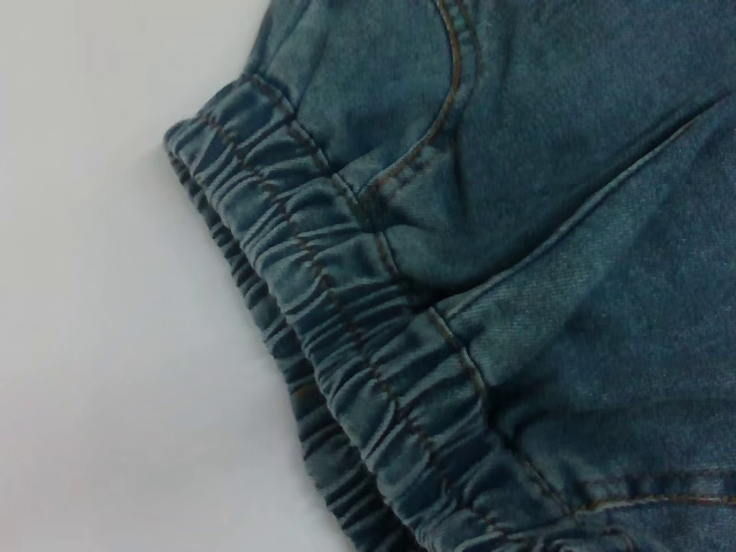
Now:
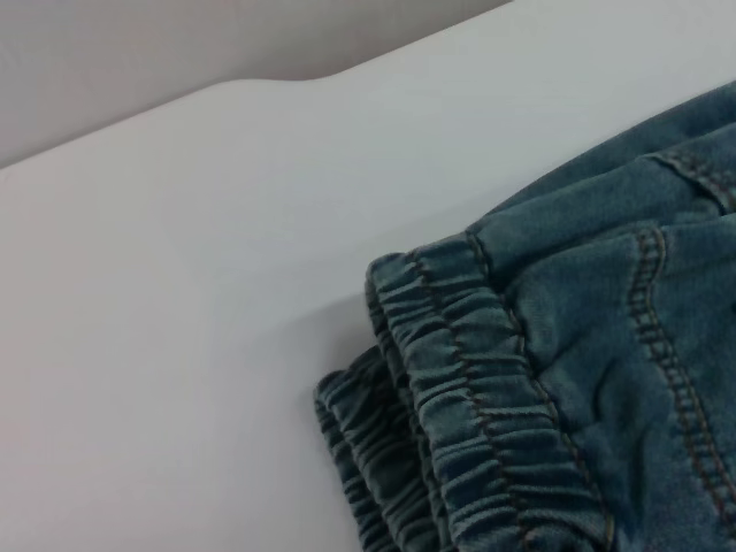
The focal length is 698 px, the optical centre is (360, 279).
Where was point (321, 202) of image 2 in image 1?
out of view
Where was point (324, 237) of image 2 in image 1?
out of view
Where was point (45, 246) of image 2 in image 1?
out of view
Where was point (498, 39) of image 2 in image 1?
out of view
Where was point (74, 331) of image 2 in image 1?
out of view
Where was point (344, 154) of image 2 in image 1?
out of view
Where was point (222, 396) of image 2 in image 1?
[67, 157]
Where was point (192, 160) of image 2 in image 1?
out of view
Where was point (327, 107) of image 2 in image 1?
out of view
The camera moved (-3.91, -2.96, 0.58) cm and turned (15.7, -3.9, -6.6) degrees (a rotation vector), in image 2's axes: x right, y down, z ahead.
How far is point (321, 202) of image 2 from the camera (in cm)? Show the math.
Match in image 1: out of view, so can't triangulate
Estimated depth ~ 33.0 cm
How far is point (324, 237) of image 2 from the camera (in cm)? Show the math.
Match in image 1: out of view, so can't triangulate
Estimated depth ~ 32.0 cm
